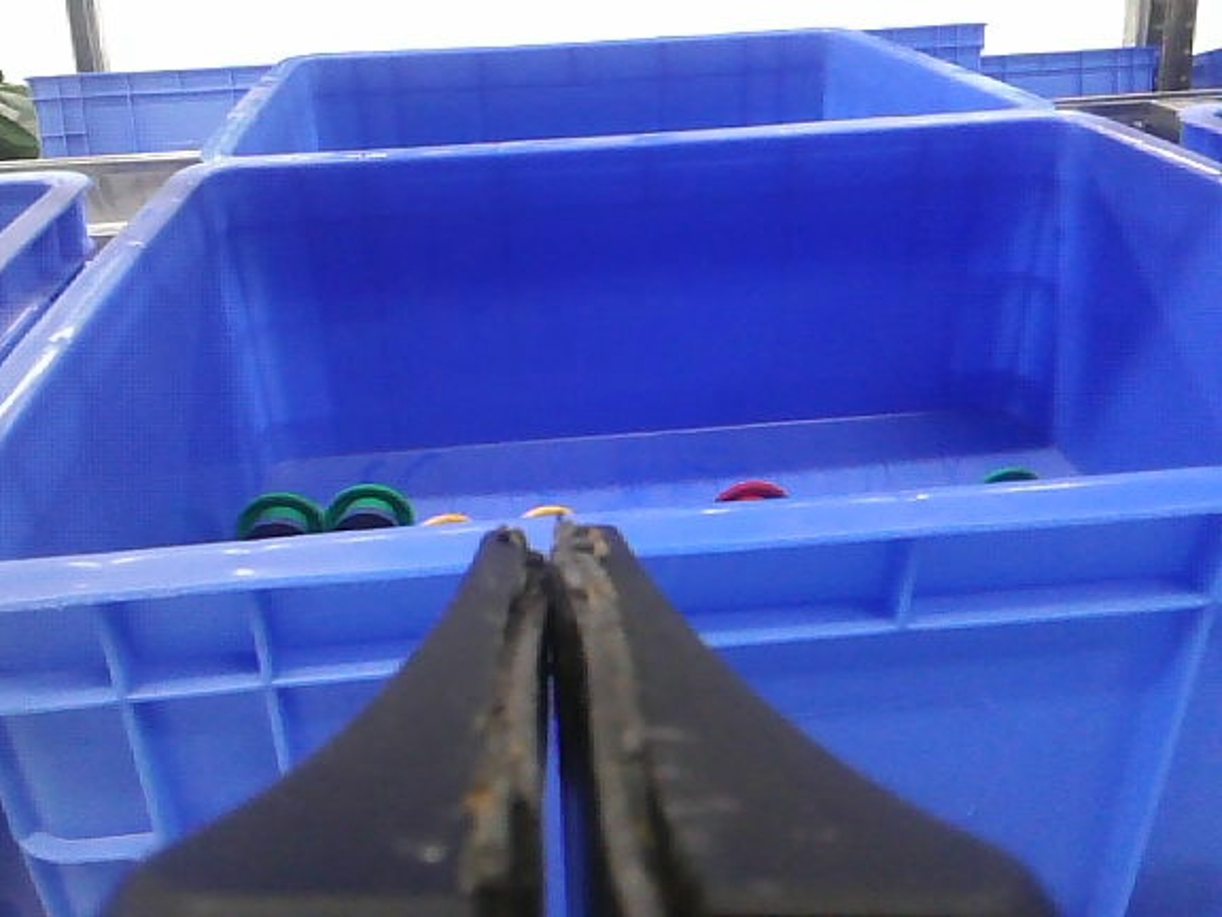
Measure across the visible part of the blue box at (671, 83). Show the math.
Real span ≈ 42.8 cm
Edges: (236, 108), (952, 67)
Apparent span = √((952 - 236)² + (108 - 67)²) = 717 px
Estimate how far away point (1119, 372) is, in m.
0.469
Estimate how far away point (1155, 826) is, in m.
0.264
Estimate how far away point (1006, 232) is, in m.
0.521
